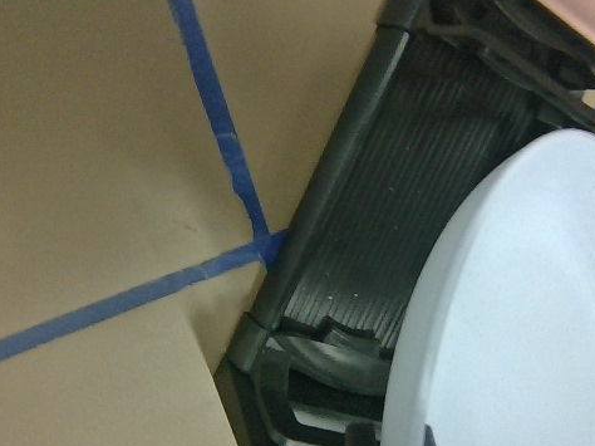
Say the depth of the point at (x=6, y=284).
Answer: About 25.8 cm.
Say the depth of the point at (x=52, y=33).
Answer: About 24.1 cm.
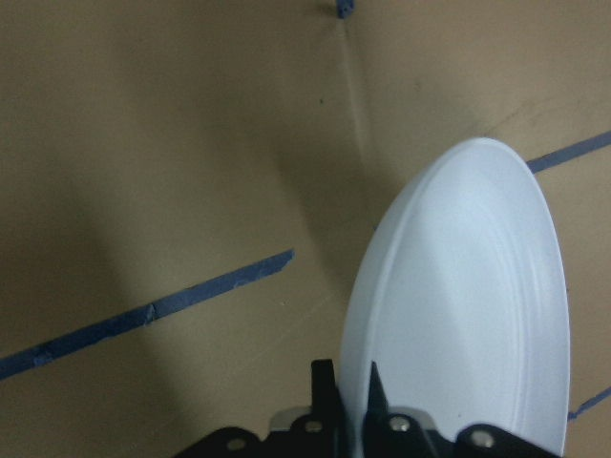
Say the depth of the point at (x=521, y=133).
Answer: About 28.6 cm.
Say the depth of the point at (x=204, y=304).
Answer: About 23.4 cm.
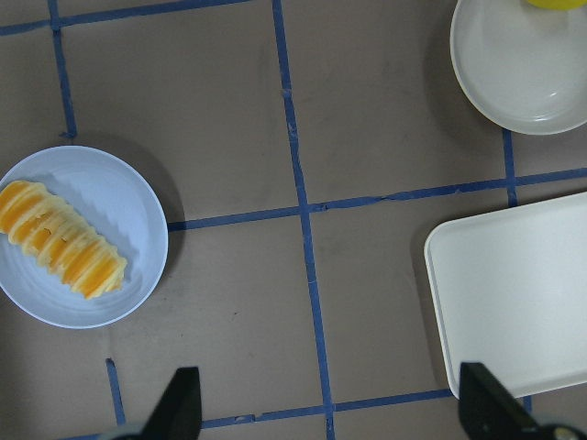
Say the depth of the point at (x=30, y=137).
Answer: About 47.8 cm.
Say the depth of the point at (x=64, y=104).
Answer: About 47.5 cm.
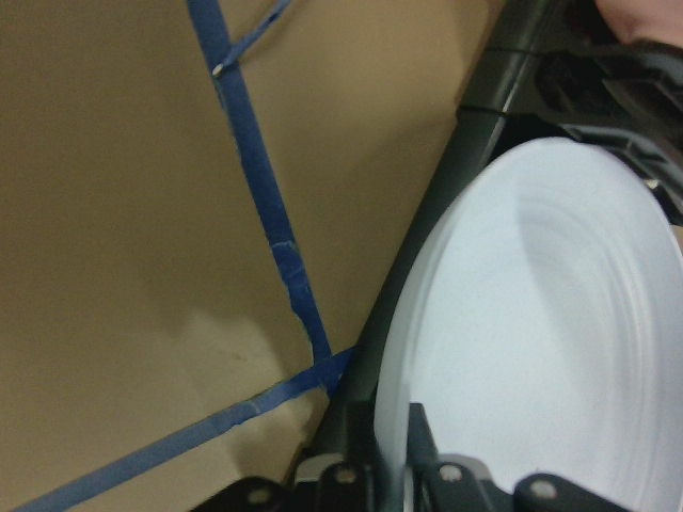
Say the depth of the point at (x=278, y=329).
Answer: About 19.1 cm.
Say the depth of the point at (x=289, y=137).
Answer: About 17.5 cm.
